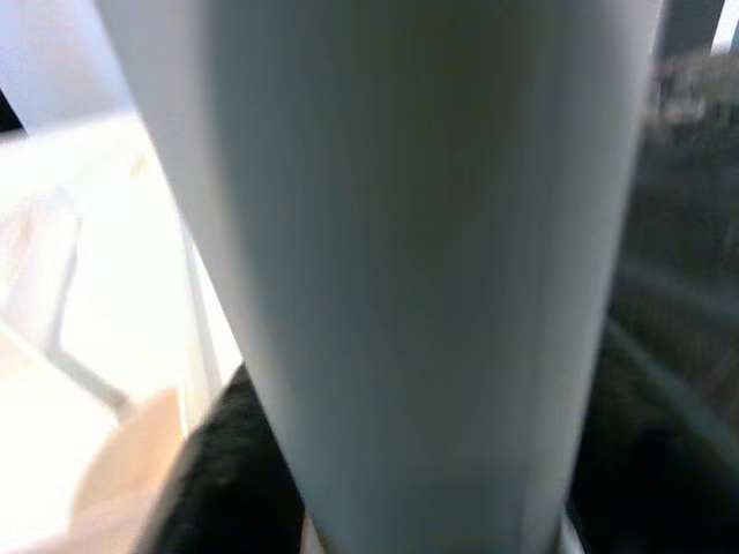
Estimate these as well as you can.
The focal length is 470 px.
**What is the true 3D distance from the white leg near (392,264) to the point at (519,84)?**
Roughly 2.1 cm.

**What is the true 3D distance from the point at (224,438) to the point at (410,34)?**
Roughly 5.3 cm.

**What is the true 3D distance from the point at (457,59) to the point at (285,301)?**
Roughly 3.1 cm.

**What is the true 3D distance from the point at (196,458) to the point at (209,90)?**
Roughly 4.5 cm.

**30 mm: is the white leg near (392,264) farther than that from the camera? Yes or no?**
Yes.

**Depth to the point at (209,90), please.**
4.7 cm or so.

